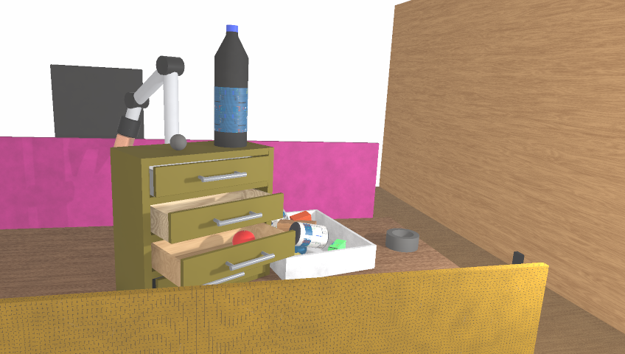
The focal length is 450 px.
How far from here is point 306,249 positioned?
1446 mm

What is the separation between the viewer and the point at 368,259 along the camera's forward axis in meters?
1.370

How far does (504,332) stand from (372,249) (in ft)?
1.394

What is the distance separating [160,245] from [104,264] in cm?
34.0

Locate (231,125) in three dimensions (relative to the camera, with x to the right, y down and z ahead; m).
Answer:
(-0.210, -0.133, 1.168)

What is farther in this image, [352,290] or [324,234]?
[324,234]

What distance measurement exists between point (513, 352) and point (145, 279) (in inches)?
35.93

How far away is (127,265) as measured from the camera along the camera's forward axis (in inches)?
42.87

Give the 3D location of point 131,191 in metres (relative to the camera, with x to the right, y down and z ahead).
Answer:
(-0.412, 0.033, 1.021)

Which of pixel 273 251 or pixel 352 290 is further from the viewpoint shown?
pixel 273 251

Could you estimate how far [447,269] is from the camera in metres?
1.034

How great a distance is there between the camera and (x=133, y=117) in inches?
64.68

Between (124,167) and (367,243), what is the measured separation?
2.437 feet

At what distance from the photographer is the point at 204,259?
97.4 cm

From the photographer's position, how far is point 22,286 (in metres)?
1.154

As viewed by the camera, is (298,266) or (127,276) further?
(298,266)

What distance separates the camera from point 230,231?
122.9cm
